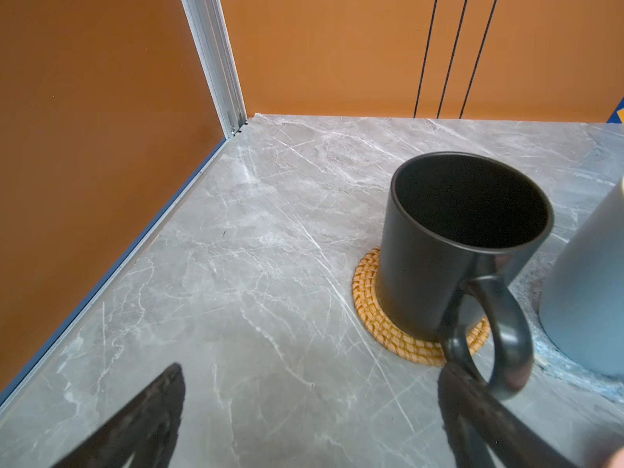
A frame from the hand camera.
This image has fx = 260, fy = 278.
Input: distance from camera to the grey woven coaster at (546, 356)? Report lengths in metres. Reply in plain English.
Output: The grey woven coaster at (546, 356) has a depth from the camera of 0.179 m.
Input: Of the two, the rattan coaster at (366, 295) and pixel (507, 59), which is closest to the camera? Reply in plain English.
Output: The nearer to the camera, of the rattan coaster at (366, 295) and pixel (507, 59), is the rattan coaster at (366, 295).
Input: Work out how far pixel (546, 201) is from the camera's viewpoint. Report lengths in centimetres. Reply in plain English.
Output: The distance from the camera to pixel (546, 201) is 13.7 cm.
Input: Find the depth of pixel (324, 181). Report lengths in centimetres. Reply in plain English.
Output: Looking through the camera, pixel (324, 181) is about 33.6 cm away.
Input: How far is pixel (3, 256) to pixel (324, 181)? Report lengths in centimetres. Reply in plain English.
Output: The direct distance between pixel (3, 256) and pixel (324, 181) works out to 31.0 cm.
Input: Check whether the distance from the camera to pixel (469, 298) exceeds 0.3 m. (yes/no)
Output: No
